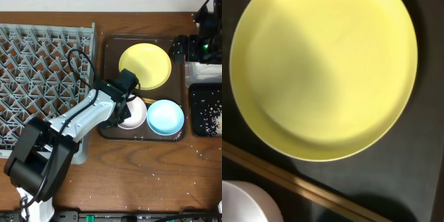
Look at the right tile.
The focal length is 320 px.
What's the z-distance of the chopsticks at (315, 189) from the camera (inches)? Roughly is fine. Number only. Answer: 12
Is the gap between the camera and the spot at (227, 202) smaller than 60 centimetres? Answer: Yes
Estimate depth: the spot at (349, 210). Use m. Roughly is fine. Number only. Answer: 0.30
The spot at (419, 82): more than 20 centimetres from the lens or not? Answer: Yes
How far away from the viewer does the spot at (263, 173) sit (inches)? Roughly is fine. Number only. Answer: 13
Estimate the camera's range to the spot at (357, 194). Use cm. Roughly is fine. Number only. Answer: 30
